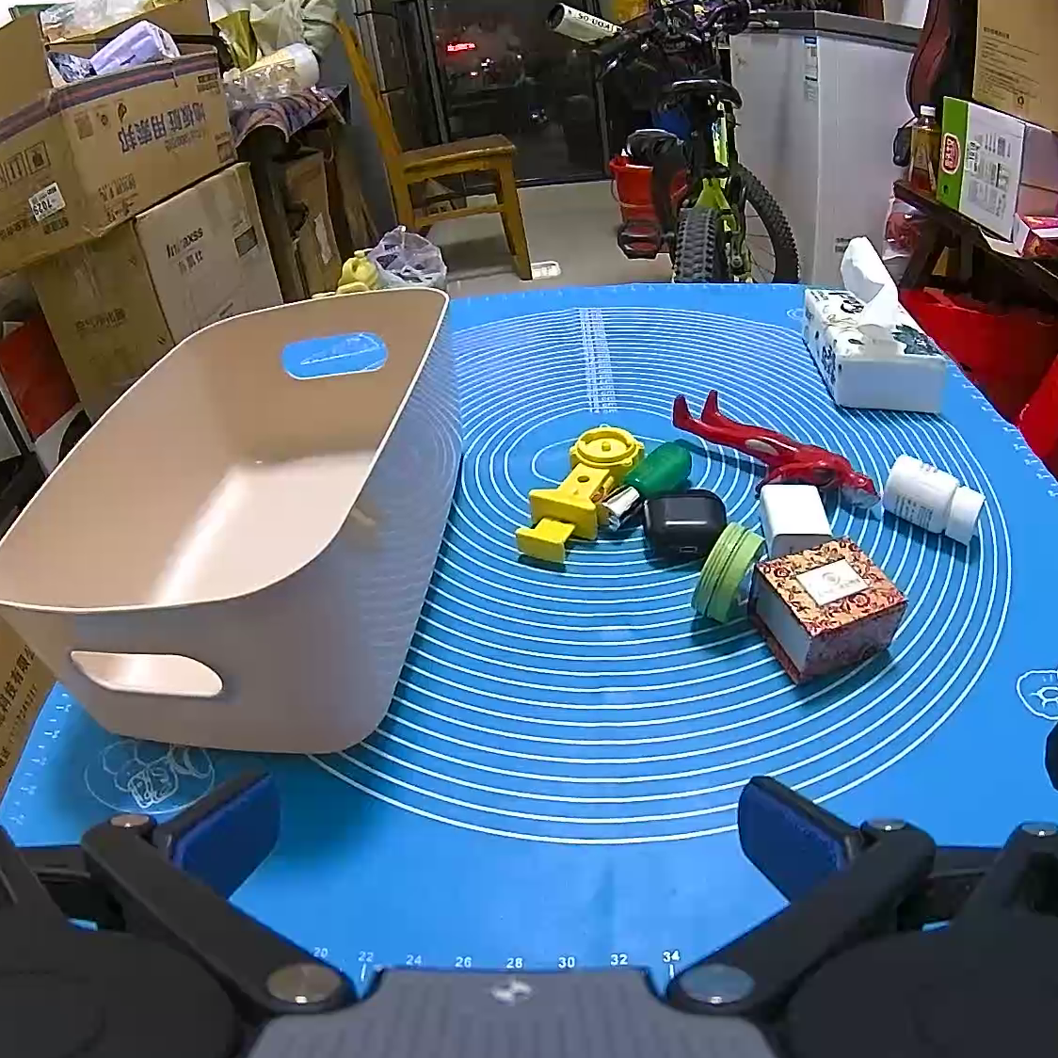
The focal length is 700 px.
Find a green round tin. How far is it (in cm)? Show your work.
Position in the image: (726, 569)
Edge pixels: (708, 617), (744, 528)
Size in the image = √((744 - 708)² + (617 - 528)²) = 96 px
Physical size ≈ 4.7 cm
Depth = focal length · physical size / size in the image = 700 · 4.7 / 96 = 34.3 cm
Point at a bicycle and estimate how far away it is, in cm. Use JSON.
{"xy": [700, 186], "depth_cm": 100.3}
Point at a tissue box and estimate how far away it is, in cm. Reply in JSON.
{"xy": [871, 350], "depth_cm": 45.4}
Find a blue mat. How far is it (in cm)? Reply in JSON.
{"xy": [606, 732], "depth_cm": 31.7}
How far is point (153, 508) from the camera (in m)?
0.41
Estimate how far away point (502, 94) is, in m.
2.58
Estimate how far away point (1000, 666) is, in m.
0.31
